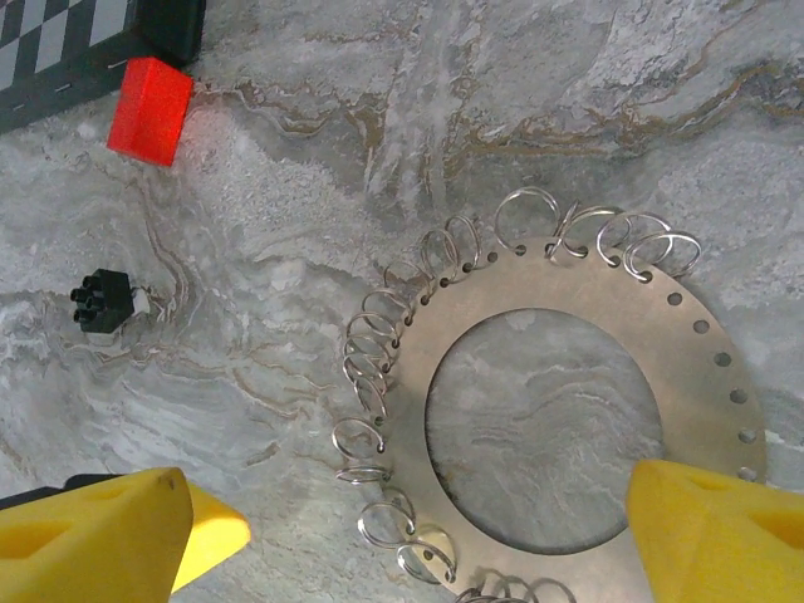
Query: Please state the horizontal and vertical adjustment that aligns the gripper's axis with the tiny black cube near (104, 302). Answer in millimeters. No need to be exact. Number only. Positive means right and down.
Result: [-192, 61]
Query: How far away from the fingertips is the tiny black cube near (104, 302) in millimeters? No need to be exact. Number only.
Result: 294
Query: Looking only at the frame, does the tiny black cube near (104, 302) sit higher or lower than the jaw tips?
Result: higher
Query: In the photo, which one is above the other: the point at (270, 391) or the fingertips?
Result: the point at (270, 391)
